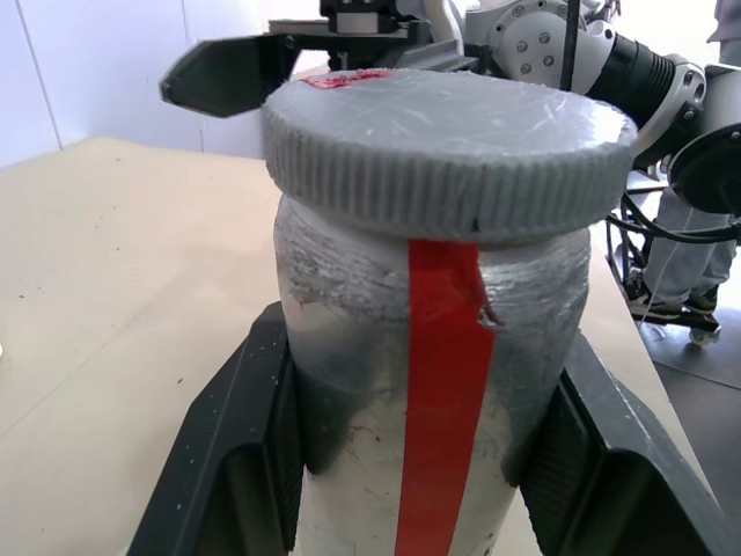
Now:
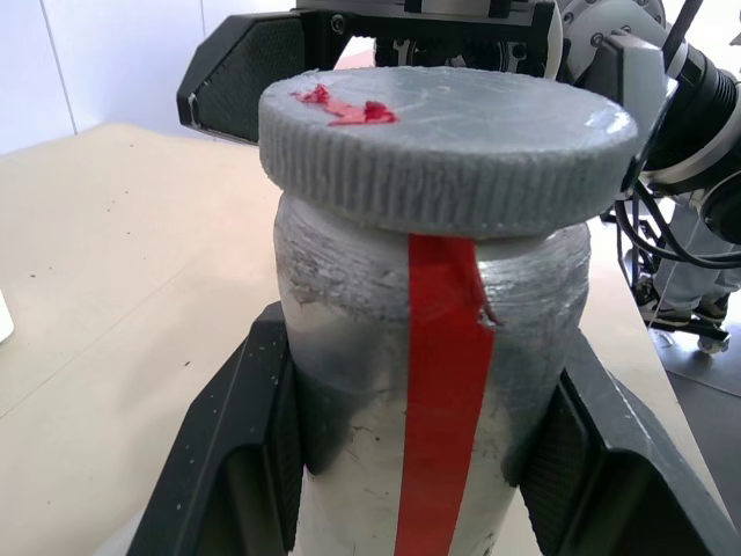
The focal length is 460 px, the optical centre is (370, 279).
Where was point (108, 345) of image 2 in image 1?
[100, 365]
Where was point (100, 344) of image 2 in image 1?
[91, 364]
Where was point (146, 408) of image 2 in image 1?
[140, 427]
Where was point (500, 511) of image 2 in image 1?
on the gripper
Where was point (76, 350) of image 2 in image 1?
[68, 371]
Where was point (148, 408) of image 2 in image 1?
[142, 427]
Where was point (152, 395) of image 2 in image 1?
[145, 414]
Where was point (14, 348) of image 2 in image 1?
[5, 370]
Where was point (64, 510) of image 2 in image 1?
[59, 535]
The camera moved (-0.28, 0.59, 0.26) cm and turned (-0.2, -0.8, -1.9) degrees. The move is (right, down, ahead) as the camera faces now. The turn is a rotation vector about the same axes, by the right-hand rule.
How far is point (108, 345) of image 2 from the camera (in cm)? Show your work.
Same point in image 1: (100, 365)
Lens distortion: small
With the camera's turn undone = (100, 365) rotated by (0.2, 0.8, 1.9) degrees = (106, 354)
Disparity in y = 354 − 345 = 9 px, too small to triangulate
Depth ≈ 28.6 cm
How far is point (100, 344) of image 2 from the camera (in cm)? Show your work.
Same point in image 1: (91, 364)
Lens distortion: small
With the camera's turn undone = (91, 364) rotated by (0.2, 0.8, 1.9) degrees = (97, 353)
Disparity in y = 353 − 344 = 9 px, too small to triangulate
Depth ≈ 28.6 cm
